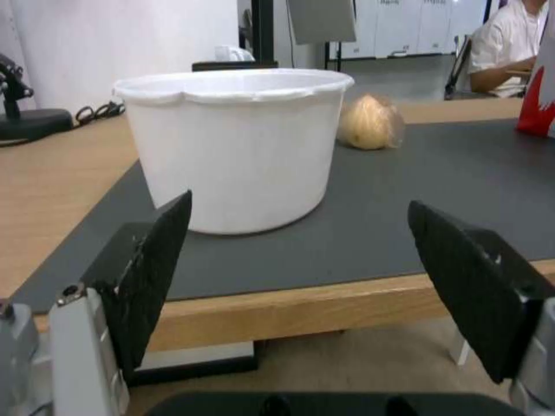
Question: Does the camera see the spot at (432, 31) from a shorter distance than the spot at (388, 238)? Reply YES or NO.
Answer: NO.

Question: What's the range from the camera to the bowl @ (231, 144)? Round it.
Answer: 0.21 m.

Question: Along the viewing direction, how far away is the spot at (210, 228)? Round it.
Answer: 0.25 m.

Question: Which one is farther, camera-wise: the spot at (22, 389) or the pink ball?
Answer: Not visible.

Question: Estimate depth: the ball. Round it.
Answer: 0.42 m.

